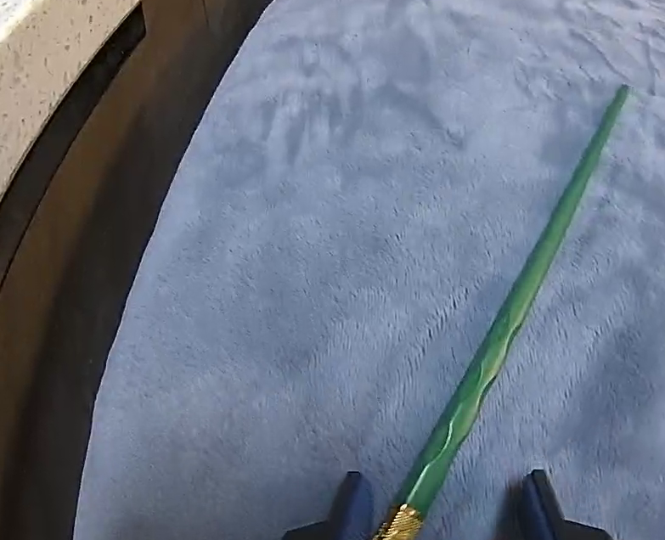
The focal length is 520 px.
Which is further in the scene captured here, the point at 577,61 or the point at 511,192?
the point at 577,61

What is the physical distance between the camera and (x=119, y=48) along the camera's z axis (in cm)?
20.6

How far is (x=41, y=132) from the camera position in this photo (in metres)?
0.164

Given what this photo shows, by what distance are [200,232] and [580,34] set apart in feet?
0.685

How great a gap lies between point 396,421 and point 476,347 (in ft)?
0.100

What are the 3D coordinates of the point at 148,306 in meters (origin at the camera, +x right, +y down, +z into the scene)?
(-0.057, 0.009, 0.155)

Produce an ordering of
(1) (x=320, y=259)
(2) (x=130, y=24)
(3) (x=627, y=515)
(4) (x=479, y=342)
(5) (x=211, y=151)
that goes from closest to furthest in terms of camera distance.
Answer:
(3) (x=627, y=515) → (4) (x=479, y=342) → (1) (x=320, y=259) → (5) (x=211, y=151) → (2) (x=130, y=24)

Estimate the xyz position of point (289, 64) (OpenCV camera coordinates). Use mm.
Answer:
(-22, -91, 219)

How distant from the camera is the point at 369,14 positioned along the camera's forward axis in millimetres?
243

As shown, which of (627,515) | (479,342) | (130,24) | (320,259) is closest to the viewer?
(627,515)

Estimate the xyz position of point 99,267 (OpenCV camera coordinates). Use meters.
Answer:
(-0.116, -0.005, 0.242)

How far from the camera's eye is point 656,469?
0.363 feet

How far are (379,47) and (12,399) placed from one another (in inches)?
8.25

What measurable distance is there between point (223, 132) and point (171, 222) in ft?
0.147

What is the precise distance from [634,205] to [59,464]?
254 mm

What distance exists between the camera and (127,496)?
123 millimetres

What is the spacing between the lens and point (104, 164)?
0.238 m

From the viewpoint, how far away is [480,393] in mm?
129

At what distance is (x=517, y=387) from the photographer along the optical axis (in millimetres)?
129

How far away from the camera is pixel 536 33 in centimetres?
22.9

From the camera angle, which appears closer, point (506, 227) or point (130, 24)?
point (506, 227)

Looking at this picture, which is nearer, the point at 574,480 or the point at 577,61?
the point at 574,480

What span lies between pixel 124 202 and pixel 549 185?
0.688 feet
